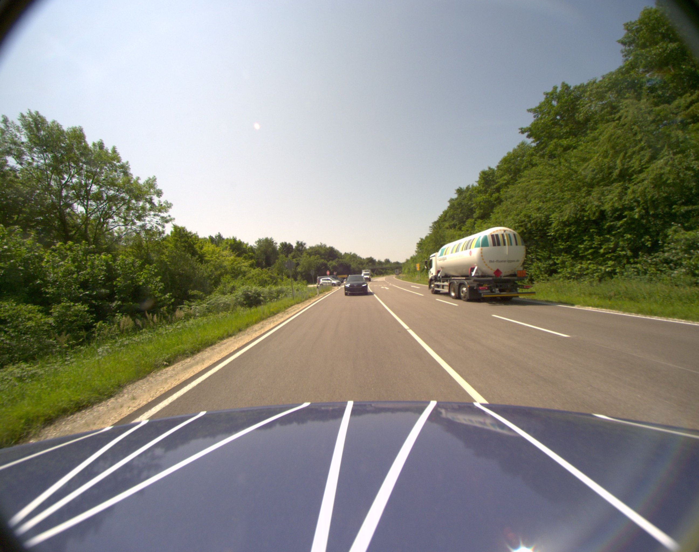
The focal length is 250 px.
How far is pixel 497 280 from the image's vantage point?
1026 centimetres

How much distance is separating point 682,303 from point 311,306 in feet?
49.8

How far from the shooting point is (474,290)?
12.0 m

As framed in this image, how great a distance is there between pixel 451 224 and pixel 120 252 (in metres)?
51.8

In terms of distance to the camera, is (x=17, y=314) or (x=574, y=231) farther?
(x=574, y=231)

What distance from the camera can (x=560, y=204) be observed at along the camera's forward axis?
16.2 m

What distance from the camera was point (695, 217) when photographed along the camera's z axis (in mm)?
11549

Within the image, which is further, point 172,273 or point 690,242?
point 172,273

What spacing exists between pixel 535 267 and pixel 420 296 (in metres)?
8.60

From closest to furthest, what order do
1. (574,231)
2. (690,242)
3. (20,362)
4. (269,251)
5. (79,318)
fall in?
(20,362)
(79,318)
(690,242)
(574,231)
(269,251)

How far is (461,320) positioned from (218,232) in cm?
6997

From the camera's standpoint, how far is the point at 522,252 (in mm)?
9532

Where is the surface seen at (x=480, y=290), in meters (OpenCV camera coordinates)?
(5.95, 0.52, 11.25)

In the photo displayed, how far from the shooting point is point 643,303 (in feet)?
32.4

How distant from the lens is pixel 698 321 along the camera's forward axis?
276 inches

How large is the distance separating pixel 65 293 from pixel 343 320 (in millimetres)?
8865

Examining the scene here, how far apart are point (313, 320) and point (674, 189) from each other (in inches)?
722

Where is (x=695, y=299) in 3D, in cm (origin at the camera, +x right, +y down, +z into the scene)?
(1191, 71, 850)

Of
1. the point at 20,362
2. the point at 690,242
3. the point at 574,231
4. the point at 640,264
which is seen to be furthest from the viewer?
the point at 574,231

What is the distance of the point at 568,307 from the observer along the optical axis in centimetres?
1115

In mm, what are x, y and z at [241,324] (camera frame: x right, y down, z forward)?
(-3873, 1640, 8712)

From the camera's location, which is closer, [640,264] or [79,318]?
[79,318]

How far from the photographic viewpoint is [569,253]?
1641cm
